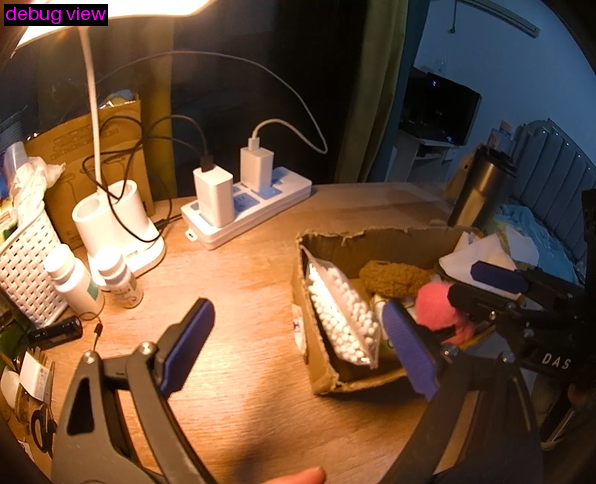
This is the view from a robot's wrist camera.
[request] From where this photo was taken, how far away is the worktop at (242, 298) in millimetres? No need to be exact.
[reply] 219 mm.
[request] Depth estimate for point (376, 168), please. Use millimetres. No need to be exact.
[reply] 975 mm.
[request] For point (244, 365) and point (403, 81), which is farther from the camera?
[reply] Point (403, 81).
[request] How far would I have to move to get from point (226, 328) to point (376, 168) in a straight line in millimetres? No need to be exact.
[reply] 990 mm.
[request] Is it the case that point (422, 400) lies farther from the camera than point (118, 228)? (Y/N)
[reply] N.
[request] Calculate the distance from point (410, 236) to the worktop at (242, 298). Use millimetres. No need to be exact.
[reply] 185 mm.
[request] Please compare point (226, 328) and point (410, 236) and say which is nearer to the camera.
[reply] Point (226, 328).
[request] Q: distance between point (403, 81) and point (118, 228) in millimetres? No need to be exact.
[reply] 1049 mm.
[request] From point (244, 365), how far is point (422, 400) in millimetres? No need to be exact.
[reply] 168 mm.
